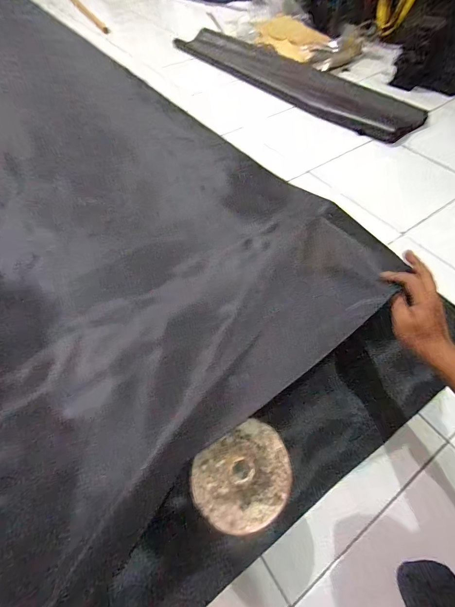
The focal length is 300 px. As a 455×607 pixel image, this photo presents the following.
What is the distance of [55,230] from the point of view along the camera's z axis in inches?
35.51

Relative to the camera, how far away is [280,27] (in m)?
1.54

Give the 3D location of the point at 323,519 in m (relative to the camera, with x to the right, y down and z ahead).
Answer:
(0.168, 0.376, 0.516)

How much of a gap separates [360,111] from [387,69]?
0.35 m

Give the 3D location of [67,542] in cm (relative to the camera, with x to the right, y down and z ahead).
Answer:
(-27.4, 40.8, 50.7)

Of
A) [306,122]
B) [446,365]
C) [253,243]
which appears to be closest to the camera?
[446,365]

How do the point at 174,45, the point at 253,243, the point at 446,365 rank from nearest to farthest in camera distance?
the point at 446,365 → the point at 253,243 → the point at 174,45

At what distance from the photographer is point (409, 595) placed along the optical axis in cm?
45.1

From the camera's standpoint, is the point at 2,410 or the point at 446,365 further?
the point at 2,410

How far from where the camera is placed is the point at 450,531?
0.49 meters

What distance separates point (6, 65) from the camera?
1631 mm

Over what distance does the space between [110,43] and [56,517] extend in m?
2.40

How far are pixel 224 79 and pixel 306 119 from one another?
521 mm

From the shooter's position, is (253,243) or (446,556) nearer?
(446,556)

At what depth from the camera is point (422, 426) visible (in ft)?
1.91

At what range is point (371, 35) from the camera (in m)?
1.51

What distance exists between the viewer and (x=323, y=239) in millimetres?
719

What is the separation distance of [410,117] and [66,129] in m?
1.34

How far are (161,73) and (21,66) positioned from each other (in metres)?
0.77

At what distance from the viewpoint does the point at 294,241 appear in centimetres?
78.1

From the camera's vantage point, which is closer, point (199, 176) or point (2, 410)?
point (2, 410)

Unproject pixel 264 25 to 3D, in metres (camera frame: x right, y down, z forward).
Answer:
(0.198, -1.499, 1.595)

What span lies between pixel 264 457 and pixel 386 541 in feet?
0.92
